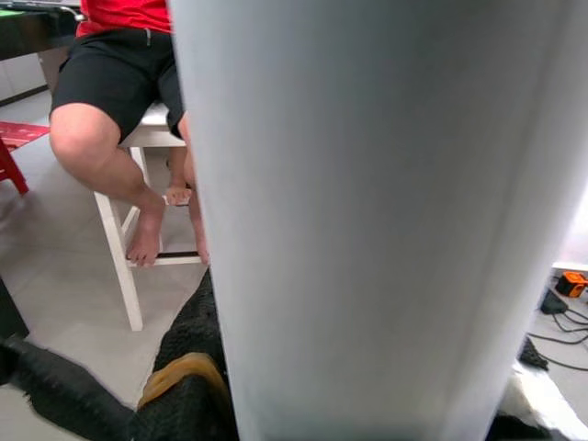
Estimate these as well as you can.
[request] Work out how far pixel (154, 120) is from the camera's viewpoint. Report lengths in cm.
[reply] Approx. 84.4 cm
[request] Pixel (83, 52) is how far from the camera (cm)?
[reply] Approx. 84.1 cm
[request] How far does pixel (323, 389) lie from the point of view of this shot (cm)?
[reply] Approx. 6.3 cm
